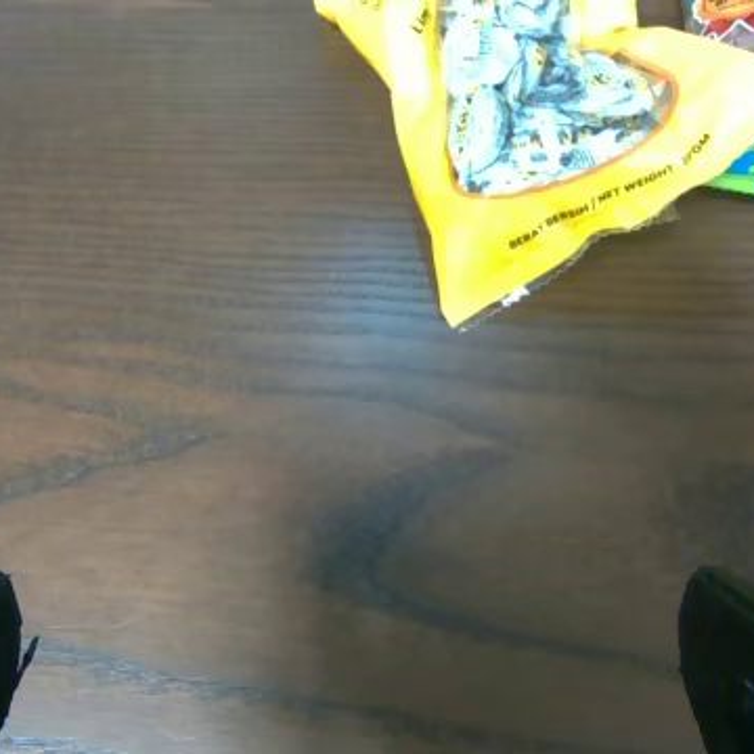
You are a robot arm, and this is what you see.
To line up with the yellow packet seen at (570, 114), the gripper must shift right.
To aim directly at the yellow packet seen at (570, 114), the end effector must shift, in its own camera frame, up.
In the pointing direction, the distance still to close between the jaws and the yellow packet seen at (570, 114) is 5.1 inches.
